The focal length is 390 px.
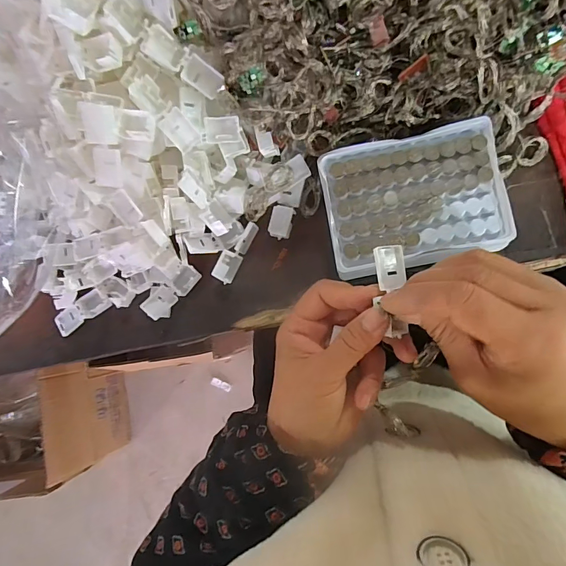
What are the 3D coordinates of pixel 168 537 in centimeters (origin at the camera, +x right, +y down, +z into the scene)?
(-8.3, 18.6, 28.0)

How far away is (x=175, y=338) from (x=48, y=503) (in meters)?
1.12

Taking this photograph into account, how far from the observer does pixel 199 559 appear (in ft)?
0.85

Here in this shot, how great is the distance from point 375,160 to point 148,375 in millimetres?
958

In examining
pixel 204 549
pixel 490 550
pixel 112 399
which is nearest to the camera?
pixel 490 550

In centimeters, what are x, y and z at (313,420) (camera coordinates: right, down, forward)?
(1.9, 8.7, 24.5)

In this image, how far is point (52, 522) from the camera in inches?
44.16

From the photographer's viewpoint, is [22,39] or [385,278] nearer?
[385,278]

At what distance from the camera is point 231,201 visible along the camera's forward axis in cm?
32.2

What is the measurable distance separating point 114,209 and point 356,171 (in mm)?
192

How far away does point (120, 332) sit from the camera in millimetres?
360

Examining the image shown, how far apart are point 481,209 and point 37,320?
391 millimetres

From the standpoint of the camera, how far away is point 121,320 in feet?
1.17

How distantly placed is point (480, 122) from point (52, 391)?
0.88m

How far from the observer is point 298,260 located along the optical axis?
1.116 feet

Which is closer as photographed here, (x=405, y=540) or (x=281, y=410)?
(x=405, y=540)

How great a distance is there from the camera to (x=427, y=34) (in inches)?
10.48

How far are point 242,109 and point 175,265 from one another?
13.5 centimetres

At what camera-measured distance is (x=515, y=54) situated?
27.0cm

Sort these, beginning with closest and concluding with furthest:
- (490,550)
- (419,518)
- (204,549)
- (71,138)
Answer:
(490,550) → (419,518) → (204,549) → (71,138)

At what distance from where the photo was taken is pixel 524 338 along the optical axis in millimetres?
178

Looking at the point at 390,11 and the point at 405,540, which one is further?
the point at 390,11

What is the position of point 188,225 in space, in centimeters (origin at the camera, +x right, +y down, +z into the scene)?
(-7.6, -4.6, 32.0)
